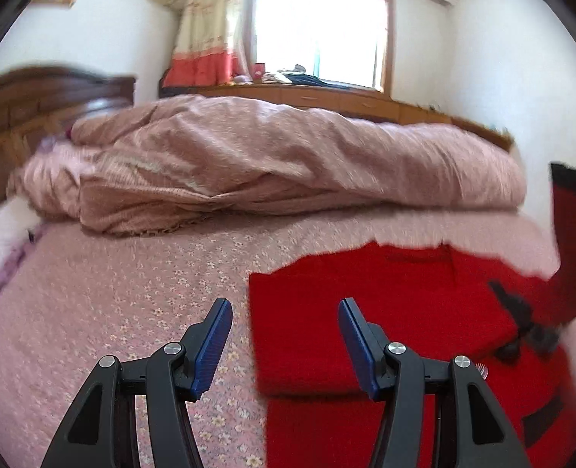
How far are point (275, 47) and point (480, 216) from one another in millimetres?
2563

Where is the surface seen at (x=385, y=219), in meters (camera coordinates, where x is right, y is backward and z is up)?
(0.188, -0.425, 0.028)

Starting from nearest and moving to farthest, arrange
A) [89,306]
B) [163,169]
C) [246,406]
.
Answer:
[246,406], [89,306], [163,169]

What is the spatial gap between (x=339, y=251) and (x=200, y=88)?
85.59 inches

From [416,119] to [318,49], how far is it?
4.186 feet

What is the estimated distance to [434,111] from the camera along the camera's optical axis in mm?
1674

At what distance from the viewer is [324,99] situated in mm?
1826

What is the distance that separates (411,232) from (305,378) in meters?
0.339

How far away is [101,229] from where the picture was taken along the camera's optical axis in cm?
34.5

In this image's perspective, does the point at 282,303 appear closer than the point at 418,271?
Yes

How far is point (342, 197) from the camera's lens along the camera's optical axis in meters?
0.411

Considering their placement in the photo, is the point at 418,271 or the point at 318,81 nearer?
the point at 418,271

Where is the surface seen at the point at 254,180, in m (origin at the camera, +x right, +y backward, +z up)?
(-0.052, -0.356, 0.083)

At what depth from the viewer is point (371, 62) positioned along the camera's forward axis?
199.8 cm

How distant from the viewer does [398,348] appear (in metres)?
0.073

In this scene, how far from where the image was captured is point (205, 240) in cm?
35.0

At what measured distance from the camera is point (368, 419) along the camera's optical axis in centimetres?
13.6

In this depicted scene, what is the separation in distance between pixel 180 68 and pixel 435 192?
2354mm

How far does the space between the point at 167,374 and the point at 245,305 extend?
0.660ft

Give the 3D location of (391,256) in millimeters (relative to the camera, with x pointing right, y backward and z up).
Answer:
(154, -323, -33)

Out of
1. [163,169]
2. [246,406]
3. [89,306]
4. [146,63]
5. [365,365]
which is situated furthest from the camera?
[146,63]

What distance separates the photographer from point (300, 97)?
1822mm

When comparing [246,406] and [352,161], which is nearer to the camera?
[246,406]
